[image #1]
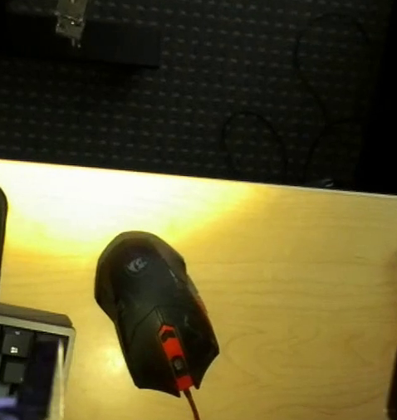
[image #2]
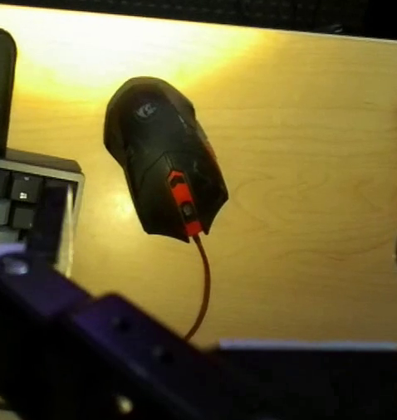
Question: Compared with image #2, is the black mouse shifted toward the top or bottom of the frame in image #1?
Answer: bottom

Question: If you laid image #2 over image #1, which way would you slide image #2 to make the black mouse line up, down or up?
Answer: down

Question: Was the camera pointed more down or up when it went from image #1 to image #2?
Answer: down

